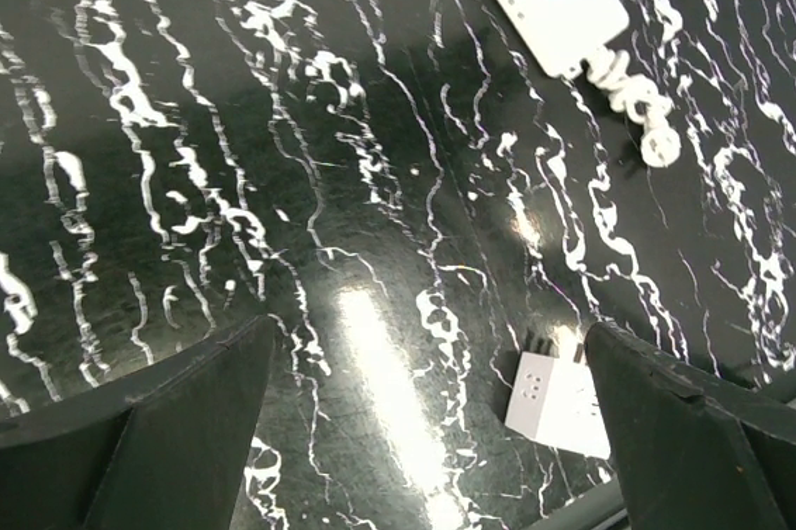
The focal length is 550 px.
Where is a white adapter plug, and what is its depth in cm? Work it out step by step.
Pixel: (553, 408)
Opposite edges: (555, 447), (575, 363)
Size in pixels = √((575 - 555)² + (447 - 363)²) = 86 px
True size ≈ 5.8 cm
Distance = focal length · true size / size in pixels = 550 · 5.8 / 86 = 37.1 cm
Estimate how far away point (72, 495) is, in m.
0.068
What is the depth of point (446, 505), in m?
0.406
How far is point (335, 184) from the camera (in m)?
0.396
